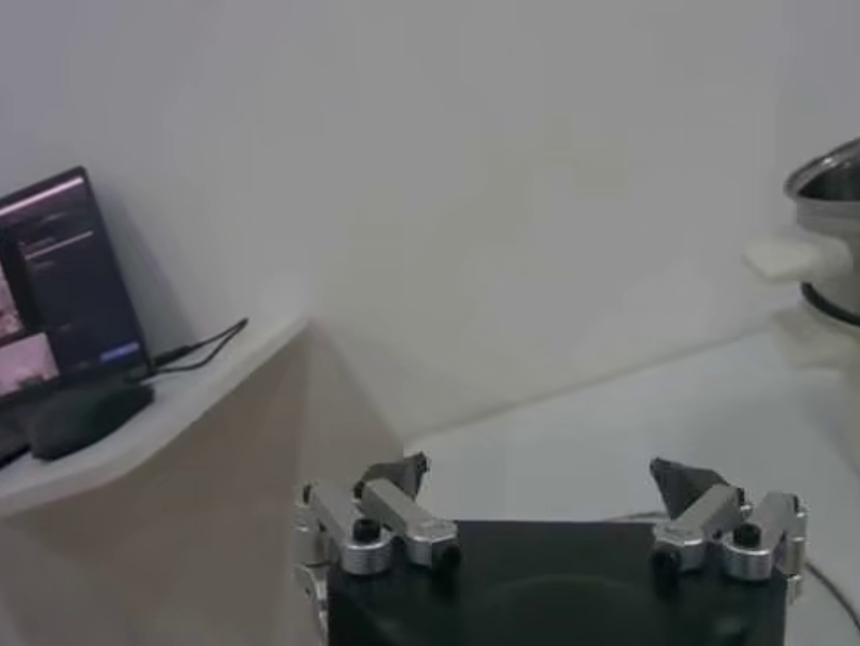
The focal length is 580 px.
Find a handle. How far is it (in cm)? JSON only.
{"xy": [815, 346], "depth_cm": 35.9}
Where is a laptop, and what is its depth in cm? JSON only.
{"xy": [46, 320], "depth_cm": 69.6}
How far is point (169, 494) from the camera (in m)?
0.818
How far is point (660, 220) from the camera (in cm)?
66.7
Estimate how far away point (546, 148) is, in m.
0.648
